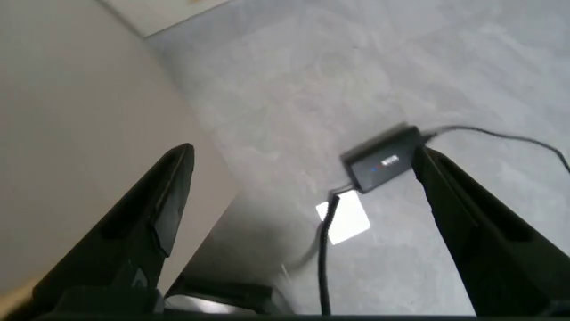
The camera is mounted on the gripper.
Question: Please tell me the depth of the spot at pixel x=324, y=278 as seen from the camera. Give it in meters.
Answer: Approx. 0.744 m.

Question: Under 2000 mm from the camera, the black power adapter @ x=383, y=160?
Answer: Yes.

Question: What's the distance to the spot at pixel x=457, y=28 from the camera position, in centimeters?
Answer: Approx. 75.2 cm.

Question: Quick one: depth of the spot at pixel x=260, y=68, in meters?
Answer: Approx. 0.743 m.

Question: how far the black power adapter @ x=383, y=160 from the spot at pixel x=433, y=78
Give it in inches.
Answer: Approx. 10.2 in.

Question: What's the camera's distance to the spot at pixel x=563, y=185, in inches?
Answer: Approx. 31.0 in.

